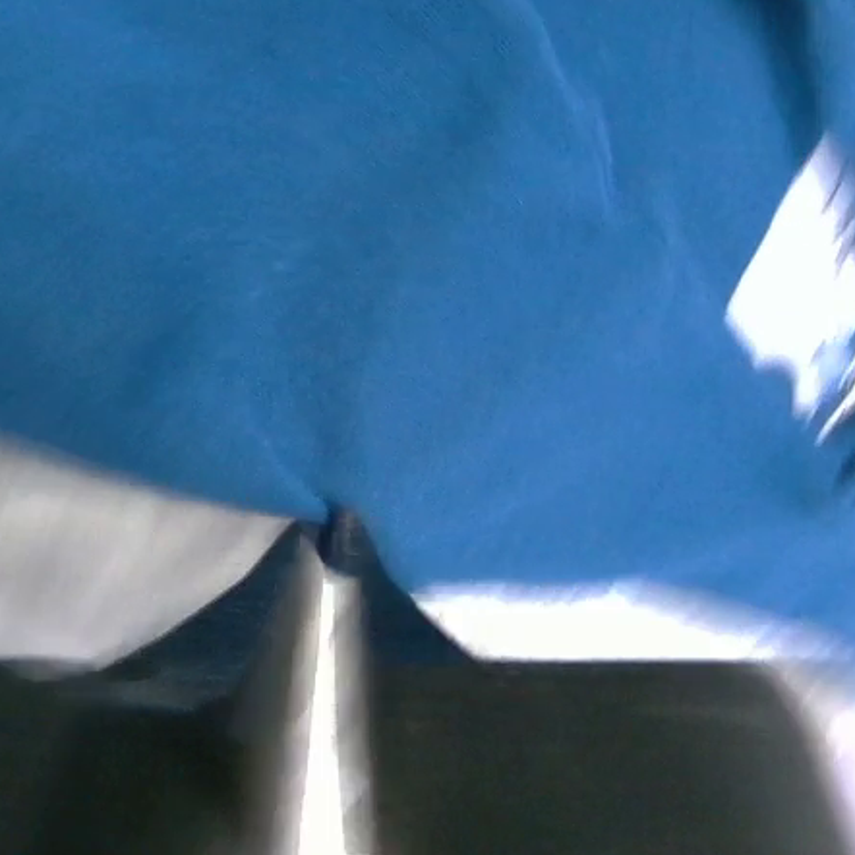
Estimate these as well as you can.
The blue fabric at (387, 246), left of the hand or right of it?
It's right for the blue fabric at (387, 246).
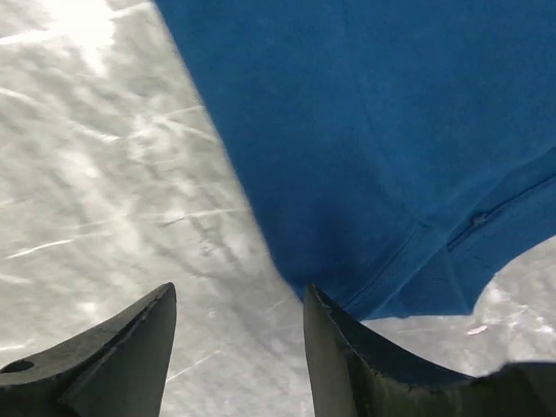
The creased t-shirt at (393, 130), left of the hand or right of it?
It's right for the creased t-shirt at (393, 130).
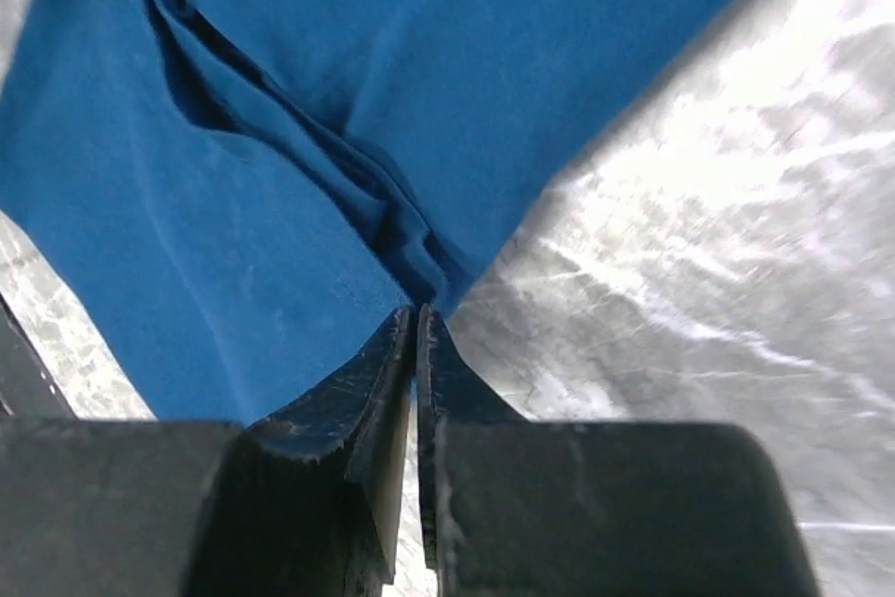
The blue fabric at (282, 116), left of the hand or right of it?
It's left for the blue fabric at (282, 116).
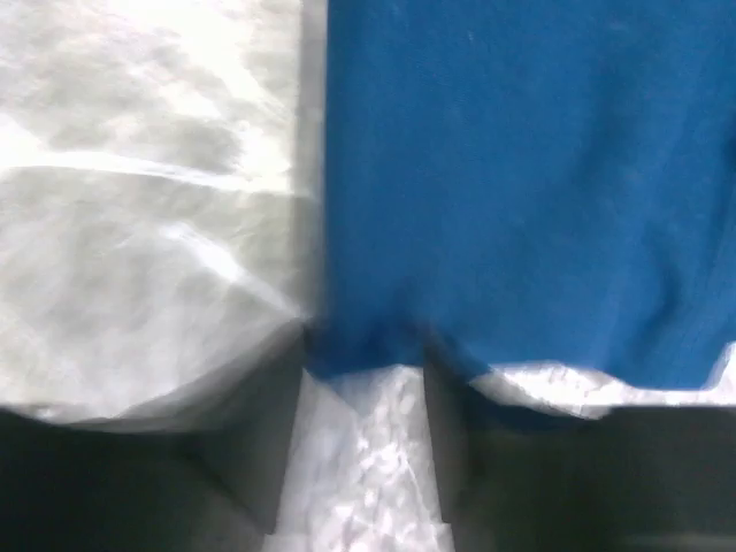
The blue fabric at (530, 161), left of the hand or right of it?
It's right for the blue fabric at (530, 161).
